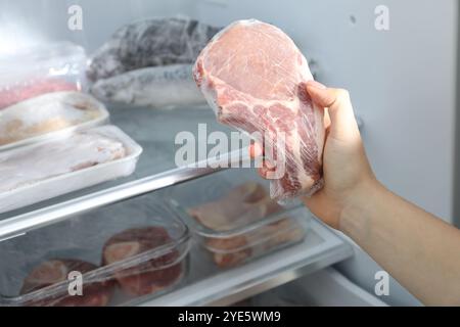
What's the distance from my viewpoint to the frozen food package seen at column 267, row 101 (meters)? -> 1.036 meters
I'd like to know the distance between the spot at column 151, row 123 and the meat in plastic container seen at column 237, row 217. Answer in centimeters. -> 18.8 centimeters
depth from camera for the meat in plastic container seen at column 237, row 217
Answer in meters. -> 1.406 meters
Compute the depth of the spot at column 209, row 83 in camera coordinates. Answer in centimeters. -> 103.0 centimeters
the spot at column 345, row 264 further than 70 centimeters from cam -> Yes
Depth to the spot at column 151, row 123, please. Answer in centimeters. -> 136.9 centimeters
